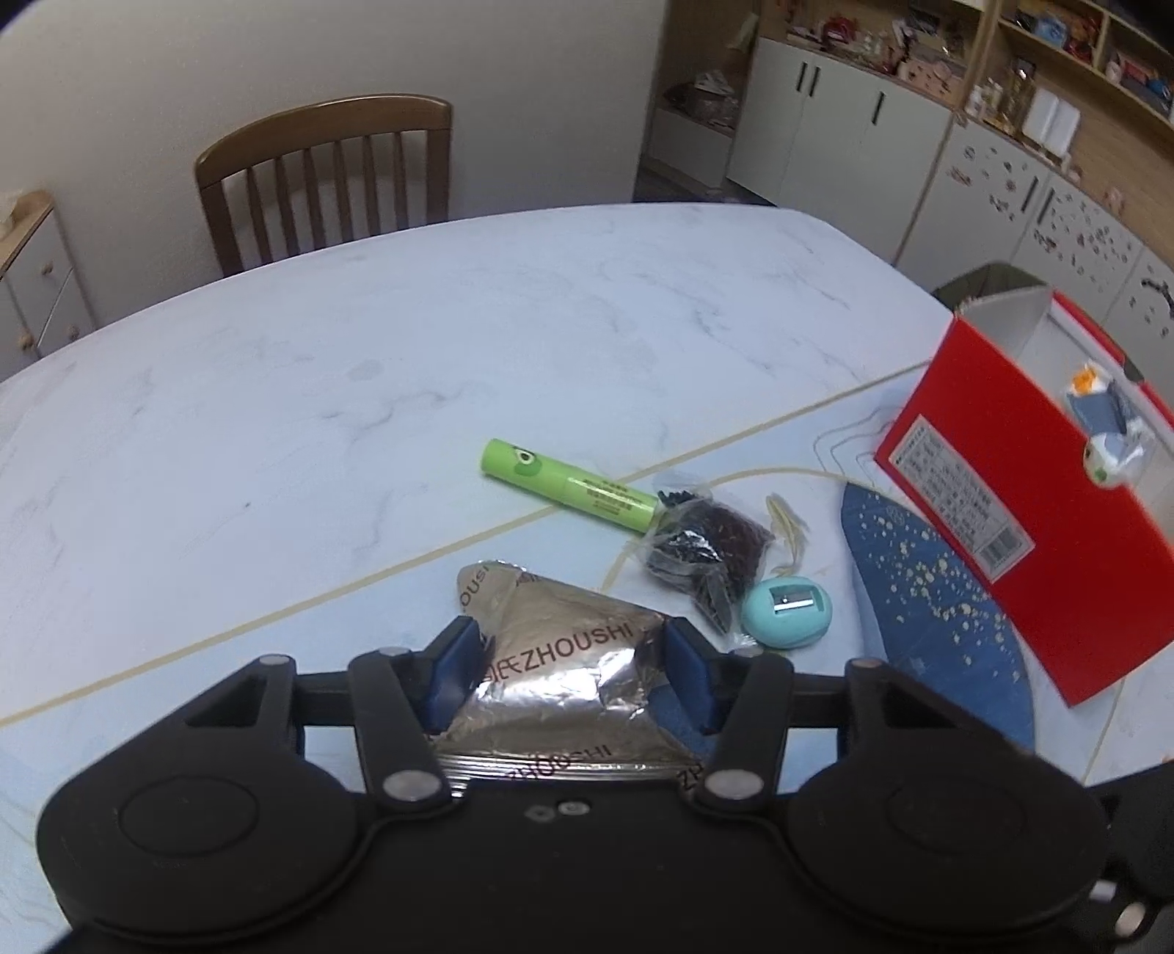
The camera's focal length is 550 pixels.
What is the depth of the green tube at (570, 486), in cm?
24.5
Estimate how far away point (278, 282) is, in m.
0.34
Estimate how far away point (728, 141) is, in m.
2.17
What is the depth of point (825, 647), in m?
0.22
